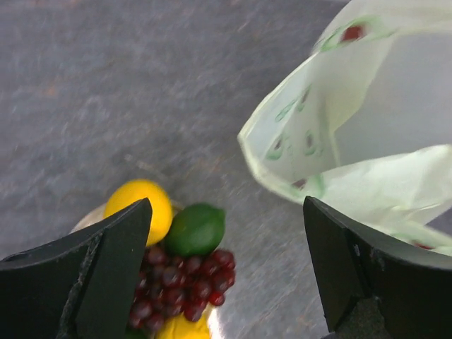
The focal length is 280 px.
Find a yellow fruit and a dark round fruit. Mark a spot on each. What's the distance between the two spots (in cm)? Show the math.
Yellow fruit: at (137, 190), depth ≈ 32.1 cm
Dark round fruit: at (201, 289), depth ≈ 30.1 cm
Difference in the image plane ≈ 13.2 cm
Depth difference = 32.1 - 30.1 = 2.0 cm
Straight-line distance = √(difference in the image plane² + depth difference²) = √(13.2² + 2.0²) = 13.4 cm
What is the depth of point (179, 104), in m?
0.45
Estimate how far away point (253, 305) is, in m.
0.41
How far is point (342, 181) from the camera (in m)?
0.26
